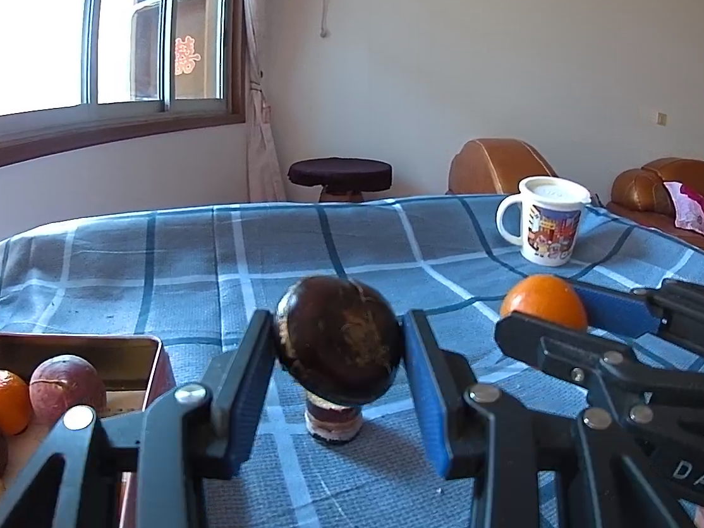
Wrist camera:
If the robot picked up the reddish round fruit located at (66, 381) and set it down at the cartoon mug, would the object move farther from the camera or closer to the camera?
farther
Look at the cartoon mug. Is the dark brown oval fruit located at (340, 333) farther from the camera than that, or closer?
closer
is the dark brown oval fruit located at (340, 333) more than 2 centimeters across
yes
